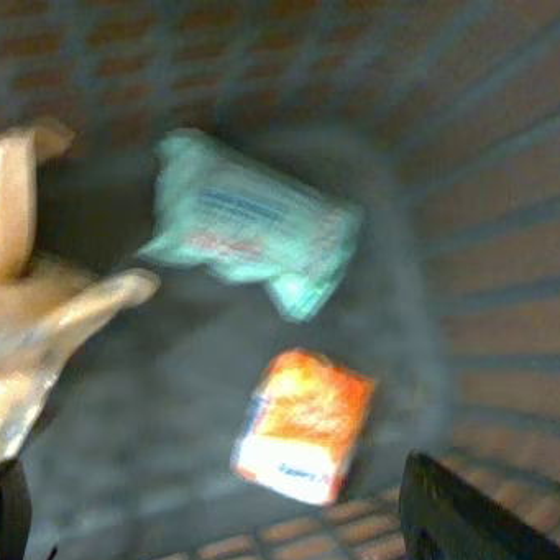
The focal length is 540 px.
In gripper-forward terms, how far away is the orange packet at column 294, row 449 from the tips?
(A) 8.8 centimeters
(B) 16.2 centimeters
=> B
Am I to the right of the teal packet at column 252, row 224, meaning I should slide left?
(A) No
(B) Yes
=> A
How far ahead, along the approach direction, is the teal packet at column 252, row 224 from the gripper fingers?
(A) 75.9 centimeters
(B) 140.4 centimeters
(C) 22.2 centimeters
(D) 41.1 centimeters
=> C
